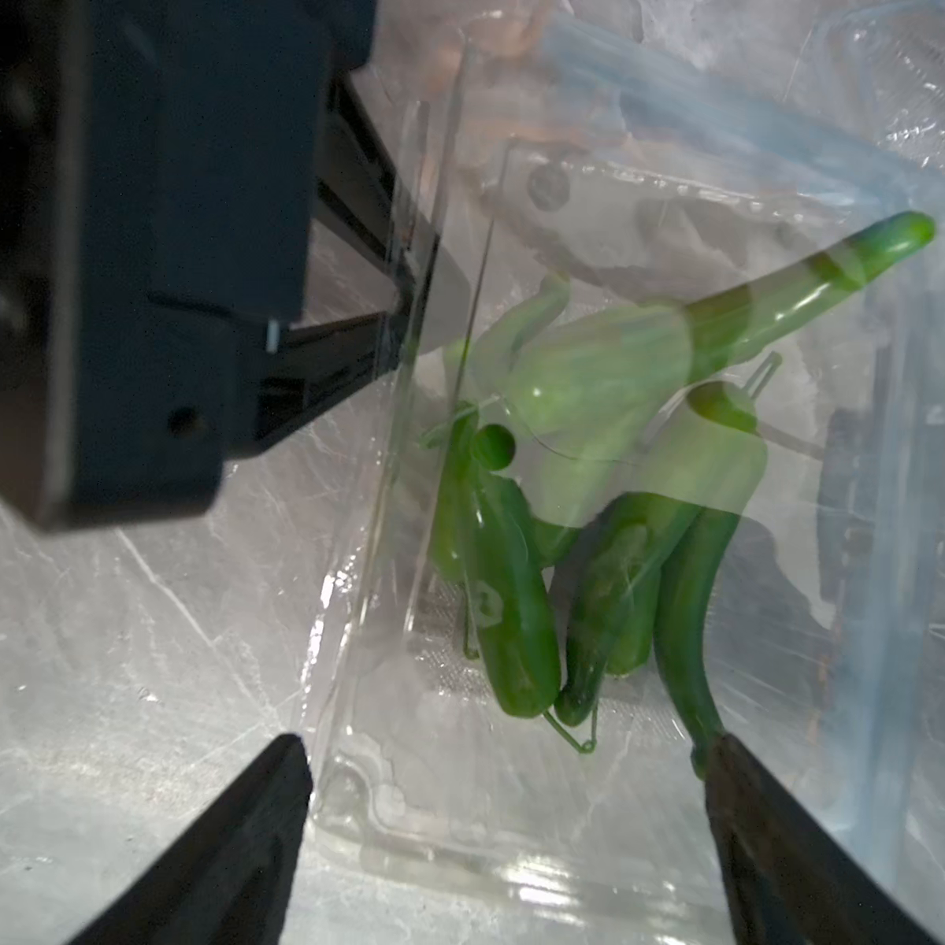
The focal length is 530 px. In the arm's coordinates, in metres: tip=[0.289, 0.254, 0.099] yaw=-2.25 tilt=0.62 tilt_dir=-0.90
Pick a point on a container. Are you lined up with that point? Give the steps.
Container: at (585, 165)
Where the gripper would land if lowered straight down: (468, 657)
Offset right in the picture ~ 0.043 m
Offset up in the picture ~ 0.174 m
Picture right, in the arm's axes = (cos(yaw), sin(yaw)) = (cos(-2.25), sin(-2.25)) = (-0.628, -0.778)
Picture up, in the arm's axes = (-sin(yaw), cos(yaw)) = (0.778, -0.628)
Move = offset right * picture right + offset up * picture up = 0.043 * (-0.628, -0.778) + 0.174 * (0.778, -0.628) = (0.108, -0.143) m
Target = tip + move = (0.289, 0.254) + (0.108, -0.143) = (0.397, 0.111) m
Distance to move = sqrt(0.108**2 + (-0.143)**2) = 0.179 m
Lined up (within 0.02 m)? 0.179 >= 0.02, so no
